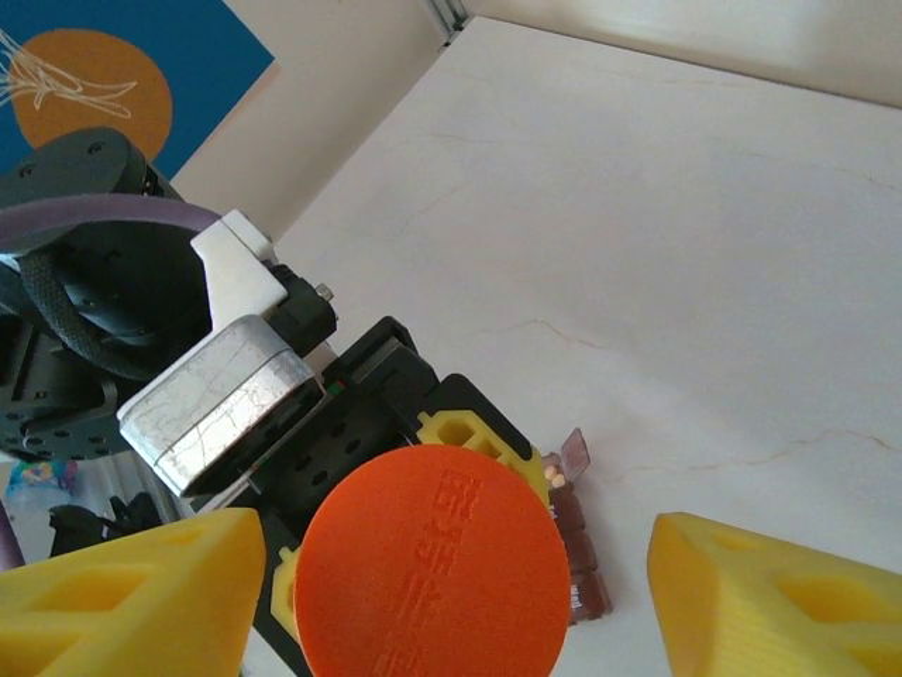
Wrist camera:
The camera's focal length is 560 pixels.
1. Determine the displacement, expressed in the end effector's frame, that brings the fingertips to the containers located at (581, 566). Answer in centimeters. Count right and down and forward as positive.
8.7, 23.4, 19.7
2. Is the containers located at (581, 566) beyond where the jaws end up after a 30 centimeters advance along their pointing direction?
no
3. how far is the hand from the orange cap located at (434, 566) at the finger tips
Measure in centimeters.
0.8
